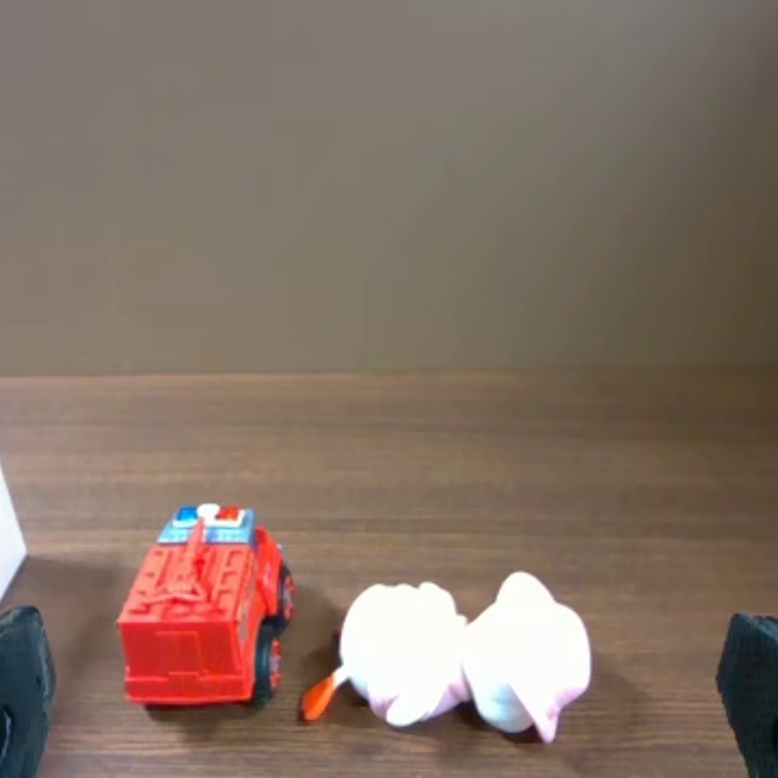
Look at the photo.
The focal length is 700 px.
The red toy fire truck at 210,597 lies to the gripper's left.
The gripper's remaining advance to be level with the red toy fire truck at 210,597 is 0.145 meters.
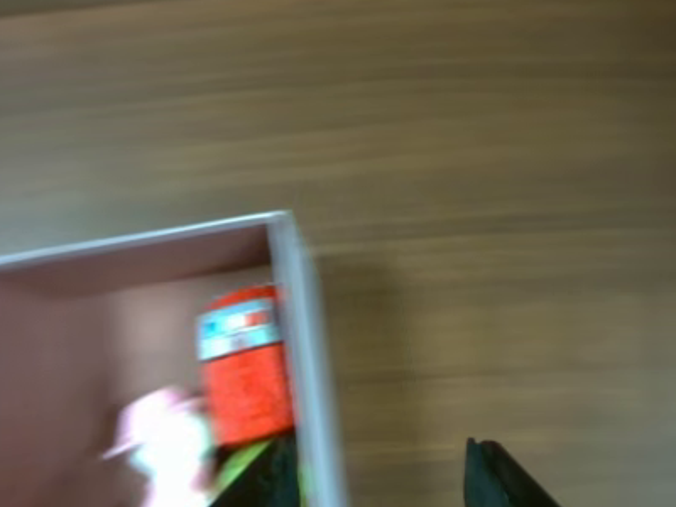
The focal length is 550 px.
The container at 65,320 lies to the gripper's left.
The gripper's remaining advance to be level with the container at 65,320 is 0.261 meters.
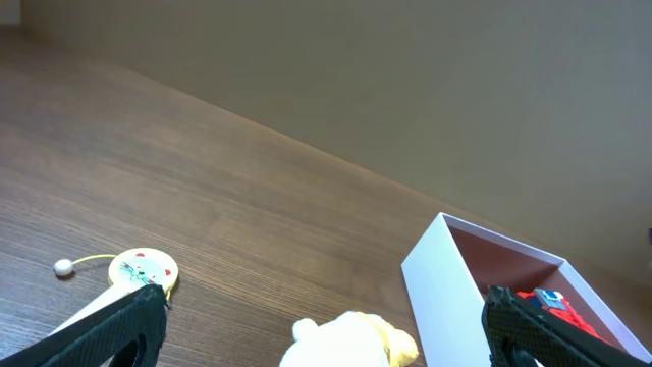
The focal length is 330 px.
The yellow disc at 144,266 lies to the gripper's left.
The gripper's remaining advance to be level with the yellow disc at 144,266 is 0.138 meters.
